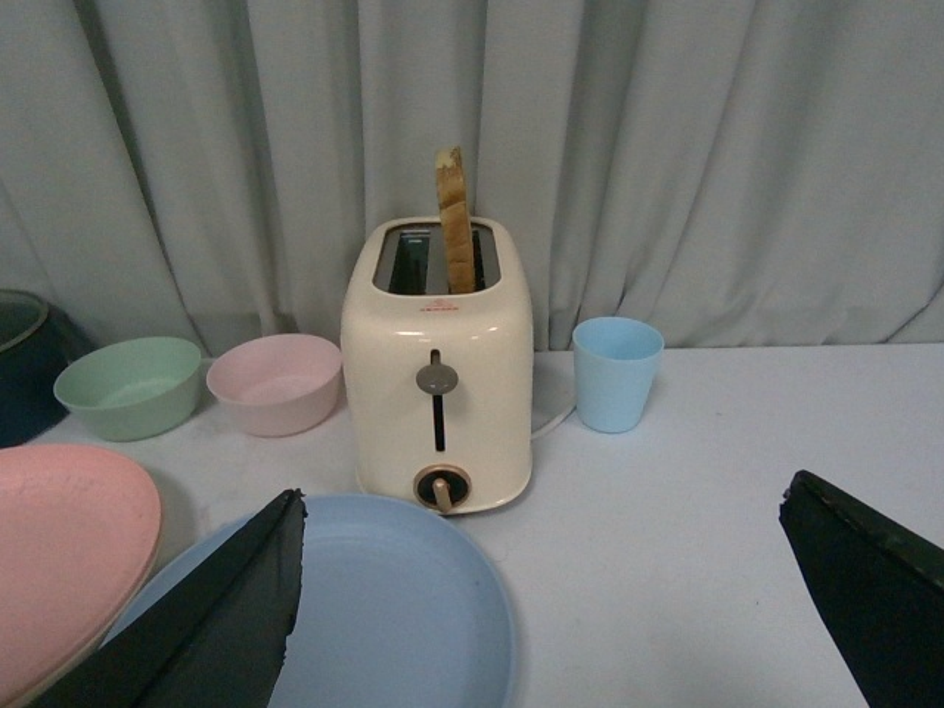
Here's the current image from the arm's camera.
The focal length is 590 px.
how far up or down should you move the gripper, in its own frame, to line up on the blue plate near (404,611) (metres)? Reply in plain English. The up/down offset of the blue plate near (404,611) from the tool axis, in the gripper's frame, is 0.251 metres down.
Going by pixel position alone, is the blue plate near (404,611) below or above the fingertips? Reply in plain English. In the photo, the blue plate near (404,611) is below the fingertips.
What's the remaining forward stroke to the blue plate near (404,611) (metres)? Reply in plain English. The approach depth from the fingertips to the blue plate near (404,611) is about 0.164 metres.
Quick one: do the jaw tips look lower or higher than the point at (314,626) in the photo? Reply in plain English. The jaw tips are higher in the photo.
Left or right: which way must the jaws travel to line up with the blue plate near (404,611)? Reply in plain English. Measured against the claw, the blue plate near (404,611) lies left.
